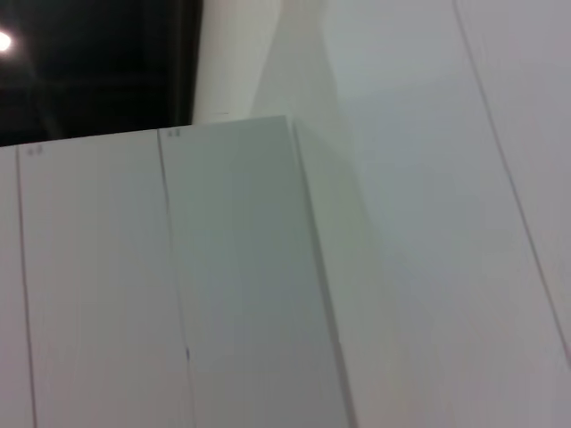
> Estimate the distance from the camera to the spot at pixel (558, 295). Answer in centimetres.
That's 60 centimeters.
> Hey, which is nearer the camera, the spot at pixel (45, 341) or the spot at pixel (533, 151)?
the spot at pixel (533, 151)
> Camera distance of the spot at pixel (27, 22) (centimetres)?
Looks like 454 centimeters.
> whether the spot at pixel (483, 112) is farther from the viewer than the spot at pixel (157, 69)
Write 1 for yes and 0 for no.
0
> Tell me if the spot at pixel (20, 63) is nearer to the camera than 310 centimeters. Write 1 for yes and 0 for no.
0
> How far is the spot at pixel (157, 69) located from the spot at pixel (20, 63) (centimetres)?
Close to 117 centimeters.
> How far do you reckon the spot at pixel (483, 112) is from the spot at pixel (533, 151) (centimetres)?
Estimated: 10 centimeters.
